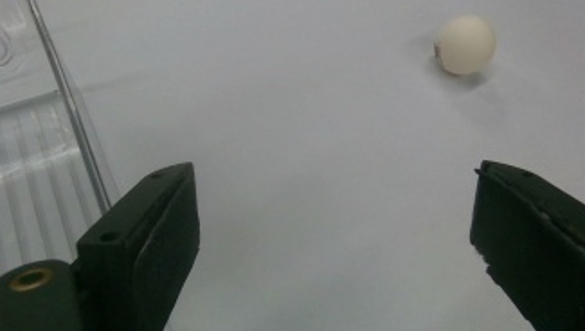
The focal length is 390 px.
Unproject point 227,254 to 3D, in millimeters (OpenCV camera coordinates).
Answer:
(-32, 44, 196)

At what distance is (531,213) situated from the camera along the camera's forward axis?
7.5 centimetres

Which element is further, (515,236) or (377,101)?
(377,101)

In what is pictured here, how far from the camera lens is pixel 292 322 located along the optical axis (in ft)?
0.594

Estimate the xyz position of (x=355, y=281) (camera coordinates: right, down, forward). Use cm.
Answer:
(3.1, 5.8, 19.4)

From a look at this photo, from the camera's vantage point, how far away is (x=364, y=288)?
0.192 metres

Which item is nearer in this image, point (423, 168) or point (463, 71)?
point (423, 168)

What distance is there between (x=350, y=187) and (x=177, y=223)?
5.97 inches

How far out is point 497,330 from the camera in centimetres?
18.7

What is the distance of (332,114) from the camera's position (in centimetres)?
25.2

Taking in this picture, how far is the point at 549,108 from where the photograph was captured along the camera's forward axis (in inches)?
10.68

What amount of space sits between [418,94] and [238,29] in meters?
0.138

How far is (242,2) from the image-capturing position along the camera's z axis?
1.000 feet

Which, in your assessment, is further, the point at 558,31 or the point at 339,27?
the point at 558,31

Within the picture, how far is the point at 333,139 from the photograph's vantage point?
0.789 feet

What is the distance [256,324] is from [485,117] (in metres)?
0.198

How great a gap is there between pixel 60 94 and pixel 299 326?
19.7 centimetres
